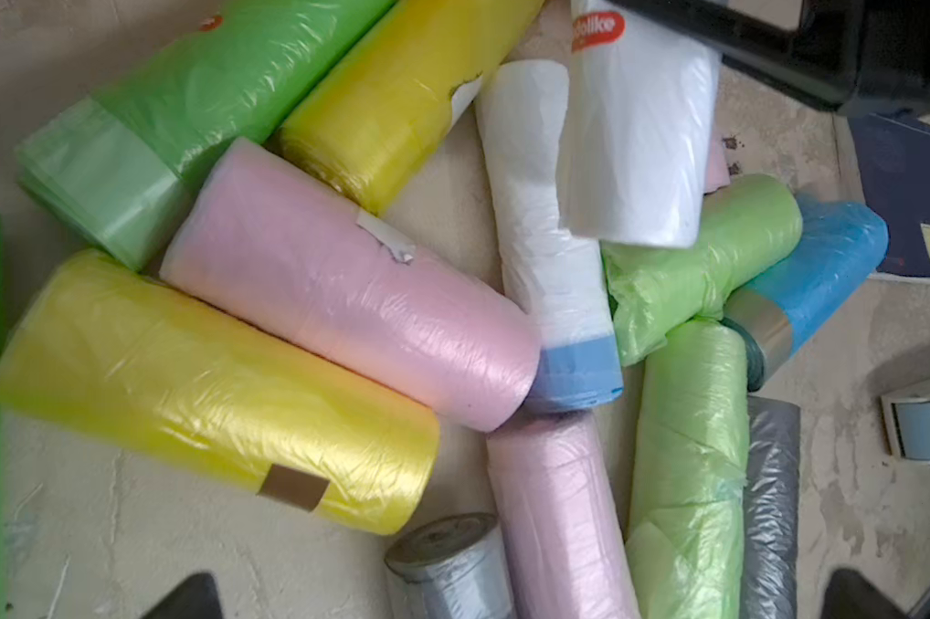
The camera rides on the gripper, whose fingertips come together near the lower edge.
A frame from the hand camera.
Prompt: Are the gripper fingertips closer than 8 cm to the green roll at pixel (124, 155)?
Response: no

Prompt: How far do I shift left or right to line up with the yellow roll at pixel (131, 364) (cm)? Number only. Positive means right.
Response: -11.1

Prompt: Is the pink roll at pixel (277, 254) inside 30 cm of the manipulator's finger tips?
Response: yes

